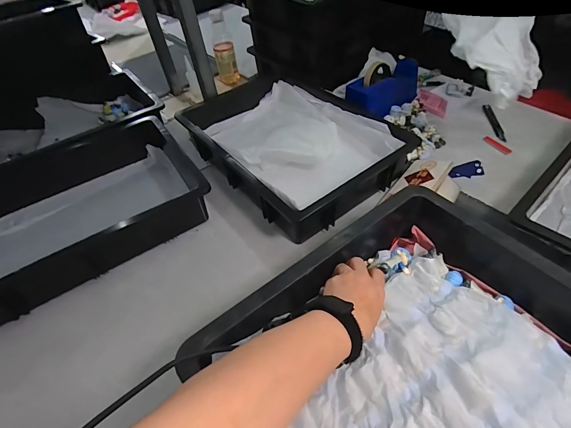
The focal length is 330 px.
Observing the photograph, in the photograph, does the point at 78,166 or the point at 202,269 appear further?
the point at 78,166

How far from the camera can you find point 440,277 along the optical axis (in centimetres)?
46.6

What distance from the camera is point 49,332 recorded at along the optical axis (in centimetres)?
51.1

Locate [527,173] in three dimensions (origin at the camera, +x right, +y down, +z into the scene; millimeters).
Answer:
(468, -79, 648)

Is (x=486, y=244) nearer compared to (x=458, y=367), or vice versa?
(x=458, y=367)

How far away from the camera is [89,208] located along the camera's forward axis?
70.1 cm

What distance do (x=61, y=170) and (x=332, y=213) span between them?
0.587 m

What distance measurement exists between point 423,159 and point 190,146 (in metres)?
0.526

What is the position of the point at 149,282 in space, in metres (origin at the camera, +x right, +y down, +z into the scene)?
(-0.225, 0.114, 0.546)

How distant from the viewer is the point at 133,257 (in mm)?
590

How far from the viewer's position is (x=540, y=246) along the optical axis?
19.91 inches

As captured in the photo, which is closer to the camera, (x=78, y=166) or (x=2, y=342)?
(x=2, y=342)

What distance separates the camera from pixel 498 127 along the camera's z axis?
0.759 metres

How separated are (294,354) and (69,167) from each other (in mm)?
701

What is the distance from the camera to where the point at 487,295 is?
441mm

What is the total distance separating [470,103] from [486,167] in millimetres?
224

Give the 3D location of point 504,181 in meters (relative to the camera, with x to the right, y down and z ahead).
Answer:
(0.422, -0.063, 0.645)

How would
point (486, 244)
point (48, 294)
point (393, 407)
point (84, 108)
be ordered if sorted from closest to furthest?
point (393, 407)
point (486, 244)
point (48, 294)
point (84, 108)

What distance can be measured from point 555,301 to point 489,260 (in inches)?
3.36

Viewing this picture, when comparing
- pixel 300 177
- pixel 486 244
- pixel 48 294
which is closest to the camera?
pixel 486 244

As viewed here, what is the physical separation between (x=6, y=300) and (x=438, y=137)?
0.844 metres

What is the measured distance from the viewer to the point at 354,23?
31.78 inches

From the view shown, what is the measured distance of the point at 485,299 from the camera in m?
0.433
